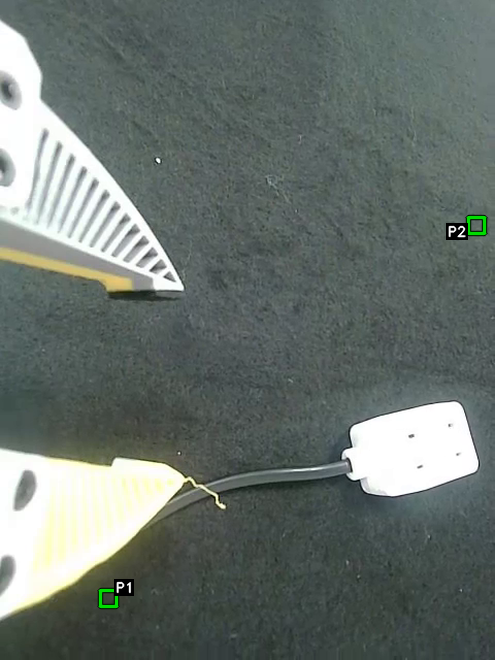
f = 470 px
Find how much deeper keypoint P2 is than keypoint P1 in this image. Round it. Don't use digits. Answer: twelve centimetres
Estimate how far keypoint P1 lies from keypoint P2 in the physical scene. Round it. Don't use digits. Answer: twenty-five centimetres
